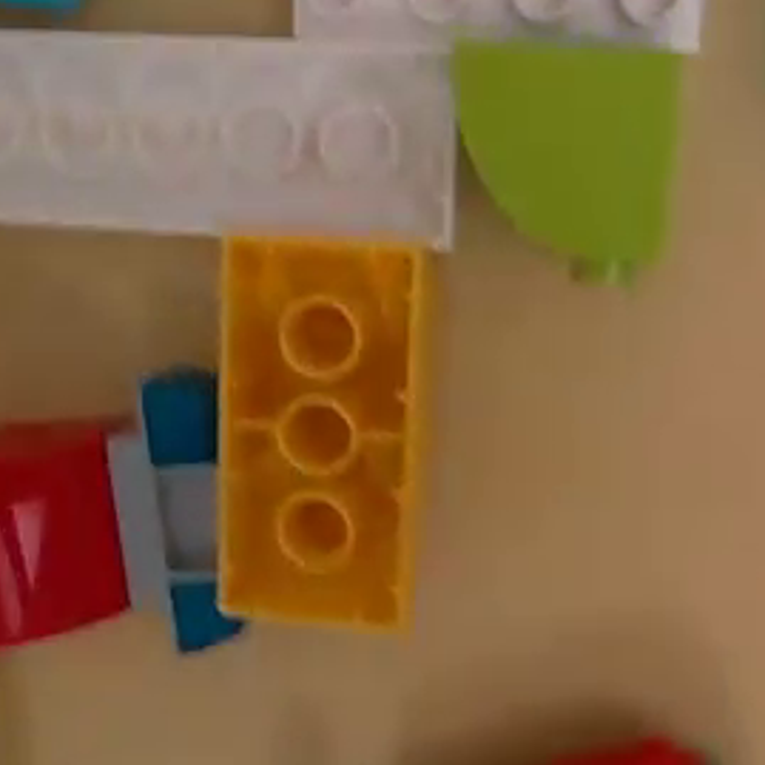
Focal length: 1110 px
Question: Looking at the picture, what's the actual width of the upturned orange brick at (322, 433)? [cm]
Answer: About 3.3cm, judging by the image.

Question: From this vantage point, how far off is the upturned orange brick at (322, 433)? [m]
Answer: Approximately 0.185m.

